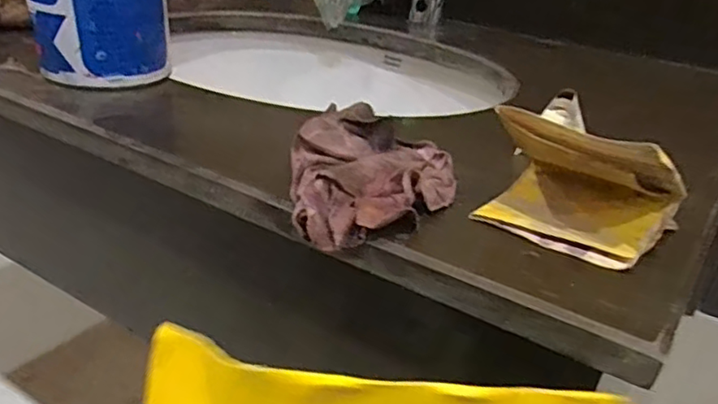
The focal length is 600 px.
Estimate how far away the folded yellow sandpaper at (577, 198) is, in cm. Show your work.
Edges: (506, 132), (682, 179)
Real span ≈ 9.8 cm
Span in pixels = sqrt((682 - 506)^2 + (179 - 132)^2) = 182 px
Depth = focal length * real span / span in pixels = 600 * 9.8 / 182 = 32.3 cm
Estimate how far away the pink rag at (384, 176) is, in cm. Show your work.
Edges: (289, 184), (457, 183)
Real span ≈ 9.7 cm
Span in pixels = sqrt((457 - 289)^2 + (184 - 183)^2) = 168 px
Depth = focal length * real span / span in pixels = 600 * 9.7 / 168 = 34.6 cm
